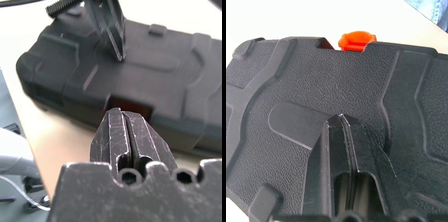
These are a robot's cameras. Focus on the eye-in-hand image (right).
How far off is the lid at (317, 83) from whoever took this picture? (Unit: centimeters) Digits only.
12.0

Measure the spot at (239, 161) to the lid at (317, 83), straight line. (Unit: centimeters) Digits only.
7.4

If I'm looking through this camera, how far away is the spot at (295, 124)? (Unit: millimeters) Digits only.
112

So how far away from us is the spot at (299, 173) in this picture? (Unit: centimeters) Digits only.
10.0

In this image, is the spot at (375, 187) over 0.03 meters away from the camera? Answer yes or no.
yes

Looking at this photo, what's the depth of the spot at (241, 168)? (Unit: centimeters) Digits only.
11.6

